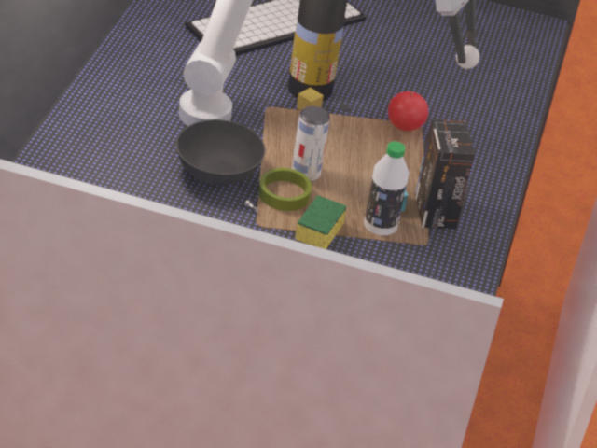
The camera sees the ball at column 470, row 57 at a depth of 2.52 metres.
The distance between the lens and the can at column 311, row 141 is 2.59 metres.
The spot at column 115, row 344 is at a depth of 2.39 metres.
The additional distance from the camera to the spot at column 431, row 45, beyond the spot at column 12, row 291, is 0.67 metres.
